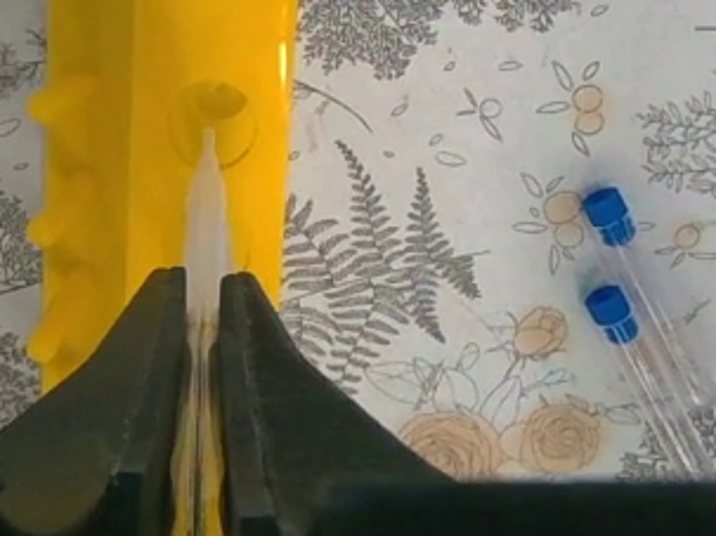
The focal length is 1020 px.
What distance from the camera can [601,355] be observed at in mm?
366

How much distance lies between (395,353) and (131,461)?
27.9 cm

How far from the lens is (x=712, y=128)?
13.63 inches

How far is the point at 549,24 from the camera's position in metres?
0.331

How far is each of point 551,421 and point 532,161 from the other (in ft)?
0.303

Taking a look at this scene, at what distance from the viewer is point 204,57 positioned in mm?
235

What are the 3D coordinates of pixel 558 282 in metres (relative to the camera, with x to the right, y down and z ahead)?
(0.066, 0.004, 0.356)

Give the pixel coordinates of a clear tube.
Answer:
(209, 204)

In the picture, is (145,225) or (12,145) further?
(12,145)

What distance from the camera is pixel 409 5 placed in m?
0.325

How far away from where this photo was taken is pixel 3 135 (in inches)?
12.72

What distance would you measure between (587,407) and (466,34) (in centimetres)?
13.6

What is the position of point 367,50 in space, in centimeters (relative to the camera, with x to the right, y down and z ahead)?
(0.2, -7.1, 32.7)

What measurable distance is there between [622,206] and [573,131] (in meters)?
0.029

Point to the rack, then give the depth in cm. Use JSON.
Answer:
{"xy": [145, 93], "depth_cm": 23.6}

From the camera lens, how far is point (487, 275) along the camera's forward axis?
1.159 feet

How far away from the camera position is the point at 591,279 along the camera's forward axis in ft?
1.173

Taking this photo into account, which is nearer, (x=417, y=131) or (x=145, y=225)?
(x=145, y=225)

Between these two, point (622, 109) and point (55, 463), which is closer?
point (55, 463)
